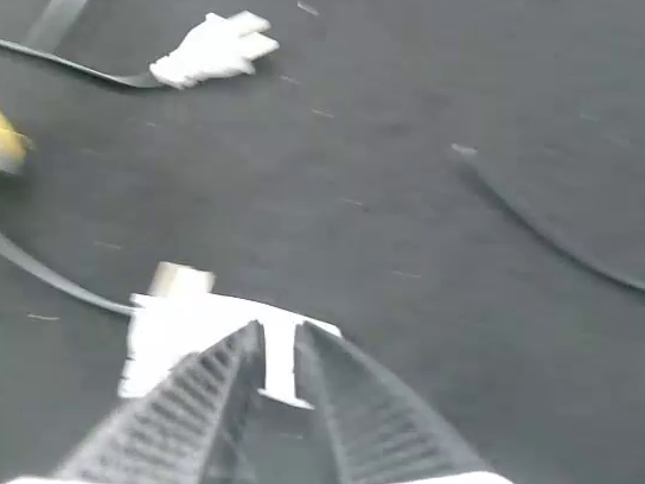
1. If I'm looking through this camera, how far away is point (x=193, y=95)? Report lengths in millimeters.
239 millimeters from the camera.
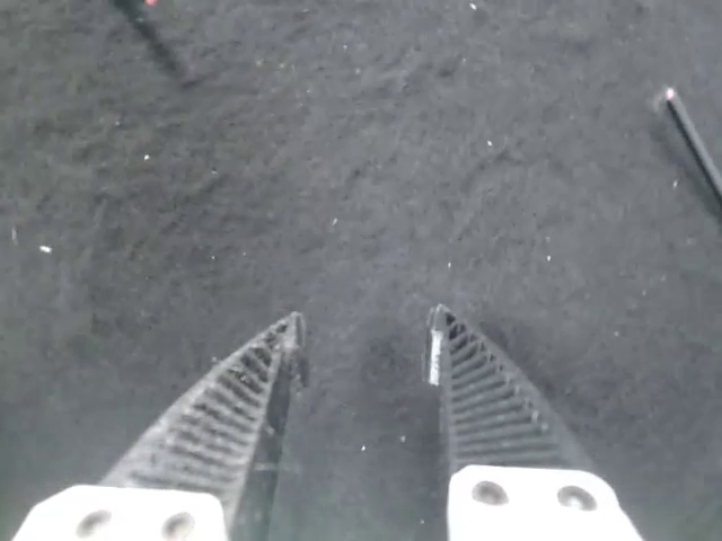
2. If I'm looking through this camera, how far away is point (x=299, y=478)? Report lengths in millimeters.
146 millimeters from the camera.
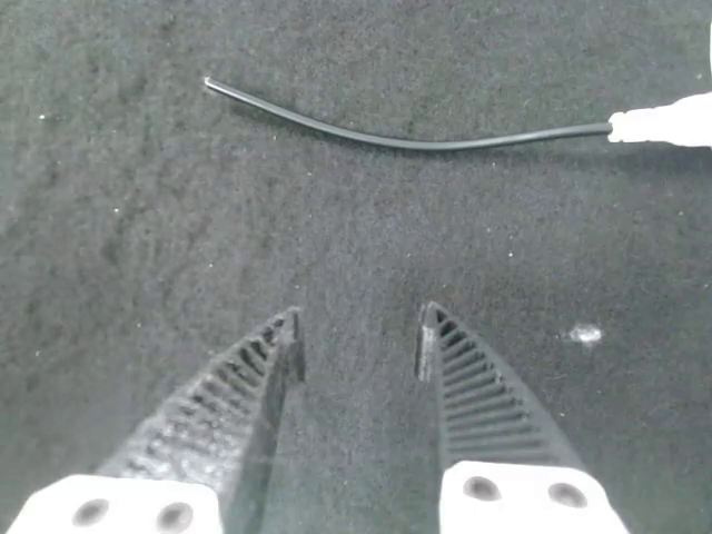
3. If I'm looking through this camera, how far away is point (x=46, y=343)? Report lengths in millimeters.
170 millimeters from the camera.
